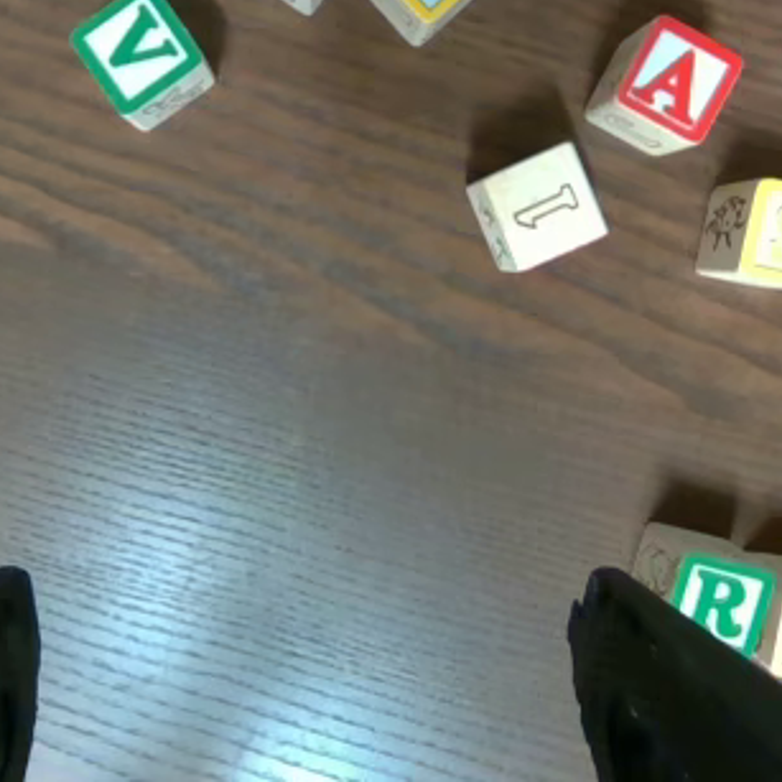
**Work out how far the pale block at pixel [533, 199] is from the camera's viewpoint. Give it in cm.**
Depth: 24.5cm.

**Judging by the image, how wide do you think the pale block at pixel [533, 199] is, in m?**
0.032m, roughly.

